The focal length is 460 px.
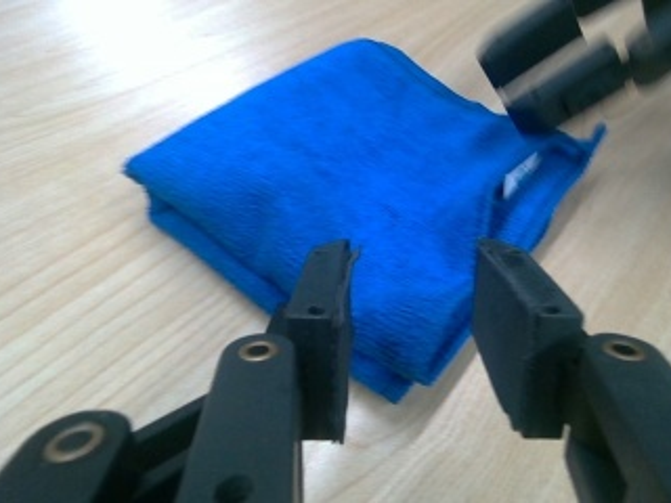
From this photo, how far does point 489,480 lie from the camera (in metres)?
0.14

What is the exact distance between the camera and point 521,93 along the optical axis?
17.4cm

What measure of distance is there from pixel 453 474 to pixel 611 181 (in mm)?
164

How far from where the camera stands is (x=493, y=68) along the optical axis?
0.19 meters

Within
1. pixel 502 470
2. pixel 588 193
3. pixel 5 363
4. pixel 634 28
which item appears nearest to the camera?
pixel 502 470

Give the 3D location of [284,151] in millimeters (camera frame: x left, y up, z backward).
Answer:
(21, 41, -188)

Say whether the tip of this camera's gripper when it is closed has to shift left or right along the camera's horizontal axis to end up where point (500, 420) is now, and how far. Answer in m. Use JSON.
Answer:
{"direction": "right", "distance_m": 0.037}

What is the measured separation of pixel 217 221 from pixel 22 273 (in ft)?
0.27

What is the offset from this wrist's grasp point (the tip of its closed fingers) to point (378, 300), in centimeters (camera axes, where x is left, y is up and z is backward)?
(0.3, -0.9, -3.8)

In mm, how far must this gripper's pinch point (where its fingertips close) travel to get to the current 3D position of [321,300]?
39

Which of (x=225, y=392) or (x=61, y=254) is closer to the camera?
(x=225, y=392)

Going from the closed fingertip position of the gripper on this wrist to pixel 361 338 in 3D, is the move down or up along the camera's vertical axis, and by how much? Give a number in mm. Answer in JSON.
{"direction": "down", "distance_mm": 21}

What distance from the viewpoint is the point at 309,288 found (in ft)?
0.28

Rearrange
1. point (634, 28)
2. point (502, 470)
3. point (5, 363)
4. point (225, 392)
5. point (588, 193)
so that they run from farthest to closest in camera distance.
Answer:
point (634, 28), point (588, 193), point (5, 363), point (502, 470), point (225, 392)

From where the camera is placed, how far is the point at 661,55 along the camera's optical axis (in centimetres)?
14.7

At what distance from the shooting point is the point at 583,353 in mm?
67

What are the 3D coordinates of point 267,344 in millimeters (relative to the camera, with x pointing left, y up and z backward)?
(10, -15, -72)

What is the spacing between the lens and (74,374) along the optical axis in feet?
0.52

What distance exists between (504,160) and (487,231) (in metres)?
0.04

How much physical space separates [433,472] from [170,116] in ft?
0.69

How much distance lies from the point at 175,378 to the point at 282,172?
0.275 ft

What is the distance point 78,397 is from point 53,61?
0.21 m

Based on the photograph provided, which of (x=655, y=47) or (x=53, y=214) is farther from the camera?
(x=53, y=214)

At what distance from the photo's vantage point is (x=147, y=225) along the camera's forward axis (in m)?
0.20

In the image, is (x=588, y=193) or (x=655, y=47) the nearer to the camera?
(x=655, y=47)

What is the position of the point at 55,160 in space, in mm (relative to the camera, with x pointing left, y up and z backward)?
(131, 43, -222)

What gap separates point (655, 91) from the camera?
0.26 meters
